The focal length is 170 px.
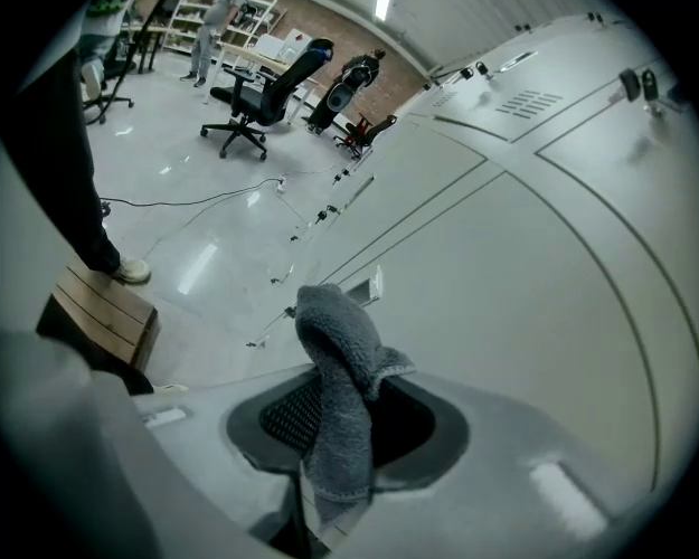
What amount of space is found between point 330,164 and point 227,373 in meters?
2.529

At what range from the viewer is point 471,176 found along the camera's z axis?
118mm

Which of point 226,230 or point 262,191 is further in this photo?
point 262,191

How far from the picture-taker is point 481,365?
6.5 cm

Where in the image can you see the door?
(529, 274)

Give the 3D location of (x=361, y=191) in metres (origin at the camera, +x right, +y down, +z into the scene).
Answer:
(0.028, -0.202, 0.360)

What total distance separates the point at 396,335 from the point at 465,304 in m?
0.053

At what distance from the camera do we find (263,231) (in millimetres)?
1007

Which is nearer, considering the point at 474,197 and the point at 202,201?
the point at 474,197

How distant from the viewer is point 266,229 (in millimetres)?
1031

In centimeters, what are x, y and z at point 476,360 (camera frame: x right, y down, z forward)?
(6.4, 4.1, 6.8)

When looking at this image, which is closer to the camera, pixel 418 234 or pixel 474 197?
pixel 474 197

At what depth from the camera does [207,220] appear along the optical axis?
2.589ft

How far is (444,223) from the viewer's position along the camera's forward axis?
0.126 metres

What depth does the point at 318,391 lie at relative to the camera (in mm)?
84

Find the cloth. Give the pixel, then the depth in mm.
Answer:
(341,386), 79 mm

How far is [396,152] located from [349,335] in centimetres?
38.8

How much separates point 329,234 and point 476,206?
1.128 feet

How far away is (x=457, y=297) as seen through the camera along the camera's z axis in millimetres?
91
